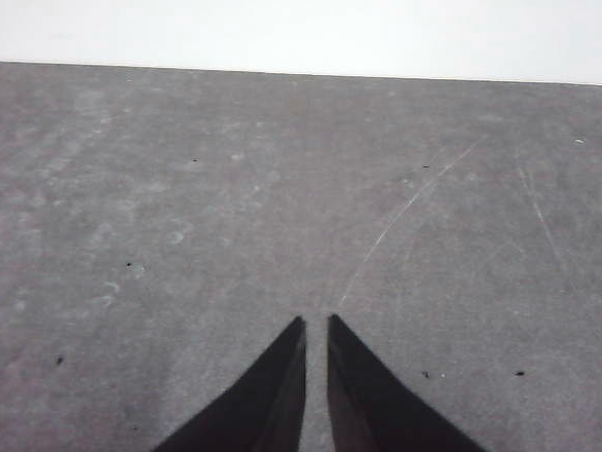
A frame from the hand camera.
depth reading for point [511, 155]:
48.0 cm
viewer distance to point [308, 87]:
63.8 cm
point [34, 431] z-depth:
21.9 cm
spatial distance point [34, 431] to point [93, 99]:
44.5 cm
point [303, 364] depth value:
10.9 cm
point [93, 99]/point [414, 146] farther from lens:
Point [93, 99]
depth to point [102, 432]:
22.0 cm
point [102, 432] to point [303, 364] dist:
15.9 cm
